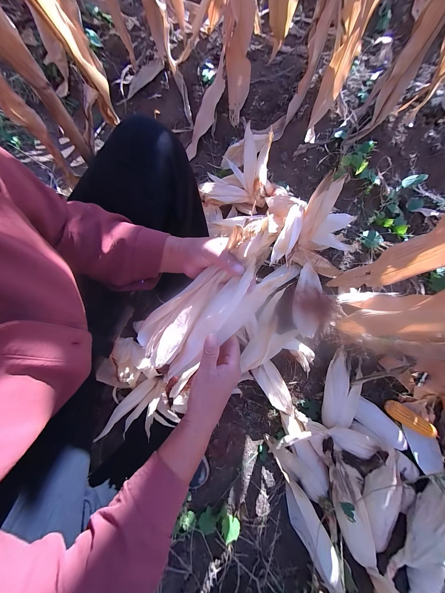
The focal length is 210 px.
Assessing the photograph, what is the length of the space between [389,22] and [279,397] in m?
1.605

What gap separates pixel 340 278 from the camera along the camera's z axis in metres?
0.523

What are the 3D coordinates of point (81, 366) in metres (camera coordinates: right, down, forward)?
(-0.178, 0.088, 0.259)

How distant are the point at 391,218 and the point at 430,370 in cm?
57.4

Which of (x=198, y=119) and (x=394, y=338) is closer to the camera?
(x=394, y=338)

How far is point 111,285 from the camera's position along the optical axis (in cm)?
34.8

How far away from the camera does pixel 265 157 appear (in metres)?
0.653

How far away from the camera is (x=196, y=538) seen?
1.659 ft

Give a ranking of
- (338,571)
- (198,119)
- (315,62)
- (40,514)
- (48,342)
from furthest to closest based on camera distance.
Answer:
(198,119) → (315,62) → (338,571) → (40,514) → (48,342)

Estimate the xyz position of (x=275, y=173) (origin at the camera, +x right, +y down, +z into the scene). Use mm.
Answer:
(221, -511, 853)

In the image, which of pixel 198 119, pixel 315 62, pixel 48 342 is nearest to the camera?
pixel 48 342

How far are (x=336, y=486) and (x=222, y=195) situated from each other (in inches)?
34.52

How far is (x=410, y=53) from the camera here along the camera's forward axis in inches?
24.42

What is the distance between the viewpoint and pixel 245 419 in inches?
24.85

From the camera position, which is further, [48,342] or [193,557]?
[193,557]

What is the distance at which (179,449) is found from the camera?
0.247m

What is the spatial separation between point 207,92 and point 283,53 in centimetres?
38.3

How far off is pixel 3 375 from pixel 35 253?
0.119 meters

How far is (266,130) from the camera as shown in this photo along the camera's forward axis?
79.9 centimetres

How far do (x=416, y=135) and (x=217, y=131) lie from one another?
0.750m

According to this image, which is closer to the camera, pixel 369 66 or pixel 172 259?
pixel 172 259

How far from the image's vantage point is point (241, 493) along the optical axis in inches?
21.52

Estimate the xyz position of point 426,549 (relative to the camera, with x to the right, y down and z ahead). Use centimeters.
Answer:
(45.7, 56.9, 46.2)
